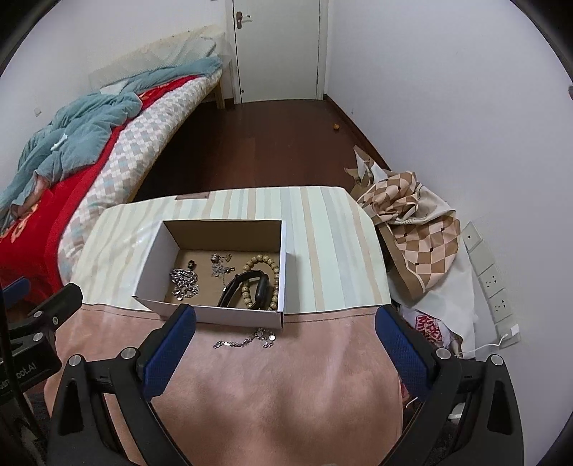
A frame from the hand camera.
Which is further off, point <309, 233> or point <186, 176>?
My answer is point <186, 176>.
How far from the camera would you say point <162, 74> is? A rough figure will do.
Close to 1157 millimeters.
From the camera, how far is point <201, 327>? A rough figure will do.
It's 259 millimeters away.
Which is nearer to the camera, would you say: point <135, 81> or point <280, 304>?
point <280, 304>
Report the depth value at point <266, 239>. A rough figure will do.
Estimated at 302 millimeters.
